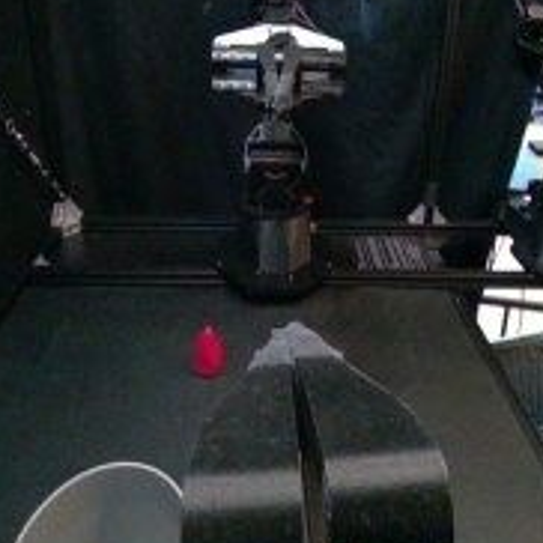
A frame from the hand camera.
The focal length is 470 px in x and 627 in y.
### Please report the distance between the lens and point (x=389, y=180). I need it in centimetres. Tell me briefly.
102.4 centimeters from the camera.

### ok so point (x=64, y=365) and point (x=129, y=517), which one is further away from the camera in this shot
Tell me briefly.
Probably point (x=64, y=365).

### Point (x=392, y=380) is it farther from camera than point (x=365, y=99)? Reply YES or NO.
NO

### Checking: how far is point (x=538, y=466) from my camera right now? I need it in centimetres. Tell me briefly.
Somewhere near 52.9 centimeters.

